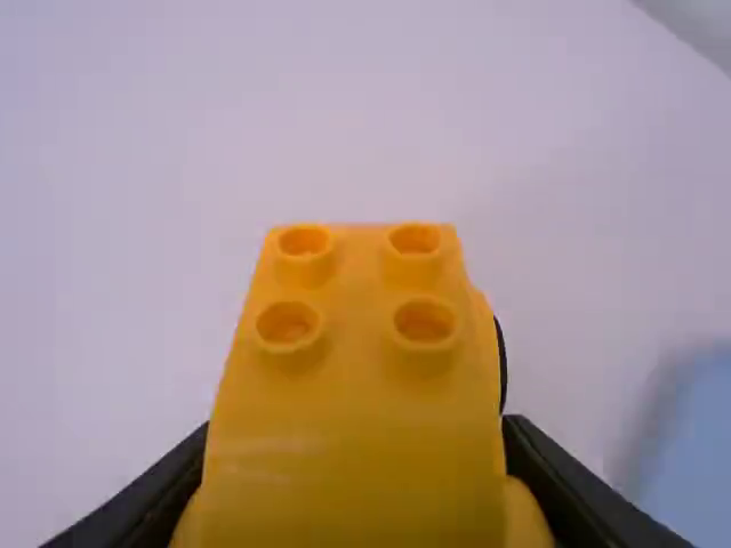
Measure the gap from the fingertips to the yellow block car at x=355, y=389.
I estimate 3.8 centimetres.
